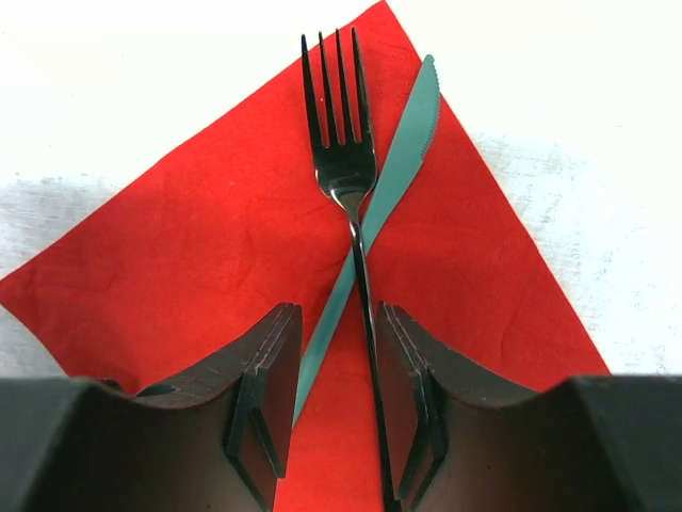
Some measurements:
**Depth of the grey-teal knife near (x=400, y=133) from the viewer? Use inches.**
6.2 in.

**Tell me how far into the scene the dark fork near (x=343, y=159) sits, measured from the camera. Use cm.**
15.8 cm.

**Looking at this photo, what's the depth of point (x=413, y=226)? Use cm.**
16.7 cm.

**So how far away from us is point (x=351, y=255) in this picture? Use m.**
0.169 m.

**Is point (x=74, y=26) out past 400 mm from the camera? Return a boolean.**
False

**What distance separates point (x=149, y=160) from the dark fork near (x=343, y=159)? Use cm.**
7.9 cm.

